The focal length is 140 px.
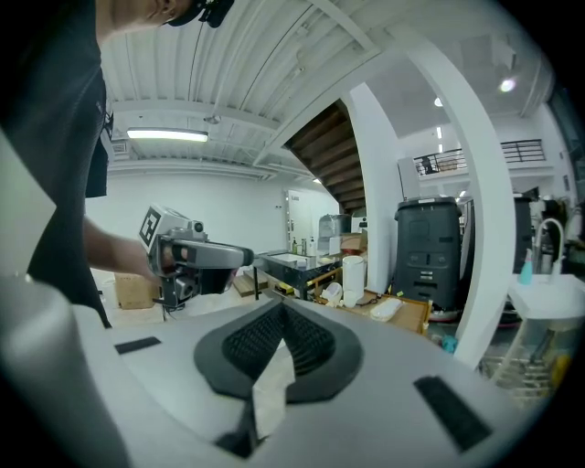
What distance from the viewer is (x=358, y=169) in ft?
7.48

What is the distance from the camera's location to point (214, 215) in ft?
9.96

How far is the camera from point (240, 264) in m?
0.16

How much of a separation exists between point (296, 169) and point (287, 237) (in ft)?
6.17

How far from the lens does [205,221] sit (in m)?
2.92

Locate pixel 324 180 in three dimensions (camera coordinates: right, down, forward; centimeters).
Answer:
(86.8, -119.7, 294.8)

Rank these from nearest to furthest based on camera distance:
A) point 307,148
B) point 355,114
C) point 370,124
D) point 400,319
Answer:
point 400,319 < point 355,114 < point 370,124 < point 307,148

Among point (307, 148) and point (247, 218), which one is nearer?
point (307, 148)

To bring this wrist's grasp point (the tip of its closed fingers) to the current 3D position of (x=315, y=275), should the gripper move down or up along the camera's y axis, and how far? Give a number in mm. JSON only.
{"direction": "down", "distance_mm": 247}

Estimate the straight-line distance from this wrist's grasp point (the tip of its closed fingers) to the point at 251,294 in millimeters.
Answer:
2524

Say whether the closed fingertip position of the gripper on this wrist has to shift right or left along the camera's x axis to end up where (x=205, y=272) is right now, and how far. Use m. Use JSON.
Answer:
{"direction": "left", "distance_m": 0.124}

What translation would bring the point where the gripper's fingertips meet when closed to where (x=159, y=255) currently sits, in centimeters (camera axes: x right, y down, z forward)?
(-17.6, -2.1, 5.1)

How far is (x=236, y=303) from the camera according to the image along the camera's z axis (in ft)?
6.72

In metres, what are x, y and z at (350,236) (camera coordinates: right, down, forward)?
(0.904, 0.038, 1.848)

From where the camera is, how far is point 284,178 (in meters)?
4.03

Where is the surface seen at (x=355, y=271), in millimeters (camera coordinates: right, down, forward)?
(430, 241, 800)

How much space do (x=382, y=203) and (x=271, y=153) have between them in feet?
7.29

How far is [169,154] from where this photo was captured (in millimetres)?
2260

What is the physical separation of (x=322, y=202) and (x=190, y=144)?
4.11 m

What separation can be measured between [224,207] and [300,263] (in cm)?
281.8

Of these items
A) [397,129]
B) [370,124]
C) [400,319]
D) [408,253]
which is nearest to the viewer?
[400,319]

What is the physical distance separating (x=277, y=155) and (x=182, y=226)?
3137 mm

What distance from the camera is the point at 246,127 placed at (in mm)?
2007

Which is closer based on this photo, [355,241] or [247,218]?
[355,241]

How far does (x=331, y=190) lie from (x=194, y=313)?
359.0 cm

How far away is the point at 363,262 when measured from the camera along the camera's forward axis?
81.6cm

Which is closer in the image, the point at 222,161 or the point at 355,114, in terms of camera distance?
the point at 355,114
